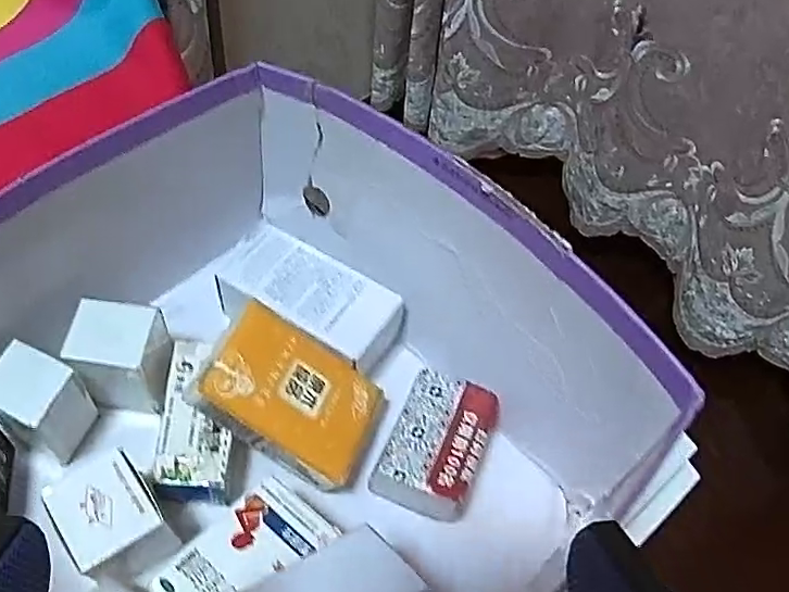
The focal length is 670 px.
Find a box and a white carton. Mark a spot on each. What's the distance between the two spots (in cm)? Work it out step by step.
Box: at (35, 393), depth ≈ 27.7 cm
White carton: at (120, 343), depth ≈ 28.9 cm
Offset across the image ≈ 4.2 cm
Depth offset = 28.9 - 27.7 = 1.2 cm
Distance = sqrt(offset across the image^2 + depth offset^2) = sqrt(4.2^2 + 1.2^2) = 4.4 cm
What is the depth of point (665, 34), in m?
0.669
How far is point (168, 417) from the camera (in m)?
0.291
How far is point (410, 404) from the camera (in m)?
0.290
